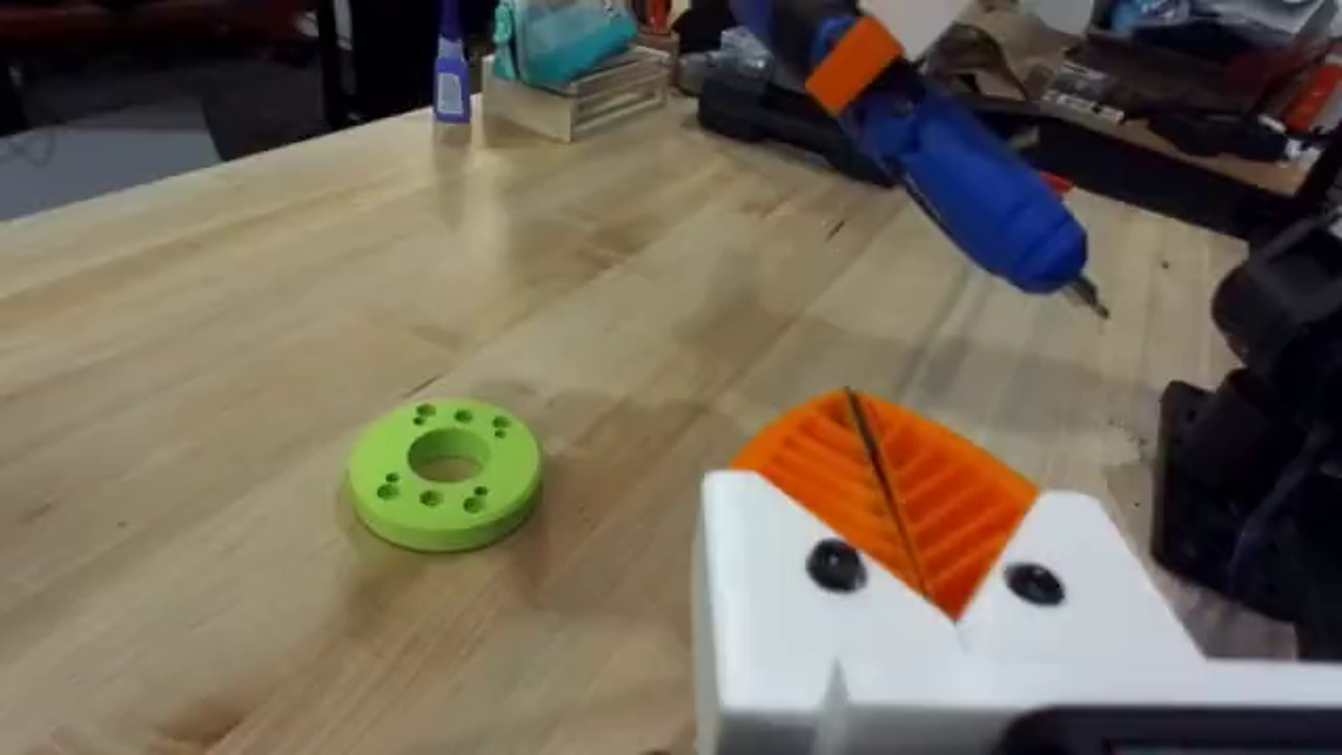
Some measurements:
Check whether the lime-green disc measures more than 4 cm from side to side. Reply YES or NO.
Answer: YES.
